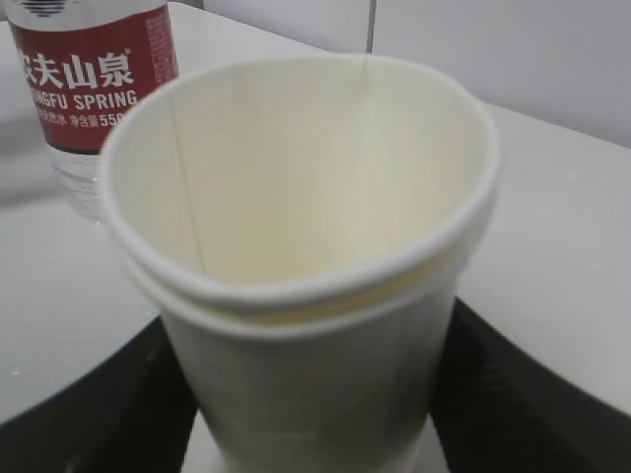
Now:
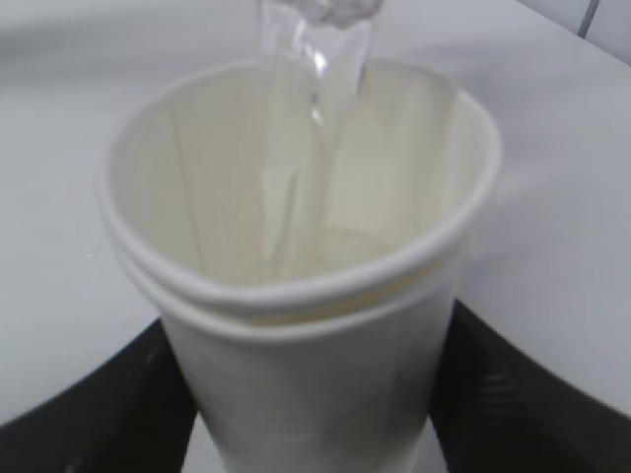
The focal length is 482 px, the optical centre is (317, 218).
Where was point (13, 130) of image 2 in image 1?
out of view
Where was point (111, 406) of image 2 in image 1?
on the gripper
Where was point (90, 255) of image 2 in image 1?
out of view
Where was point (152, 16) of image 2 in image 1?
out of view
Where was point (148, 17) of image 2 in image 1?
out of view
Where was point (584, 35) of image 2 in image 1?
hidden
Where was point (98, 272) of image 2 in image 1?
out of view
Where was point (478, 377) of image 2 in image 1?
on the gripper
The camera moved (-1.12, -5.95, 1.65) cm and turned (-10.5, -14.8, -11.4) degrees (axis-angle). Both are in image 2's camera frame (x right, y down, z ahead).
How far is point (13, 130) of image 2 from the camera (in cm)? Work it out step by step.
Same point in image 1: out of view, so can't triangulate
Depth ≈ 28.5 cm
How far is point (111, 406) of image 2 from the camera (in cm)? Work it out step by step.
Same point in image 1: it moves with the camera, so can't triangulate
Depth ≈ 7.3 cm
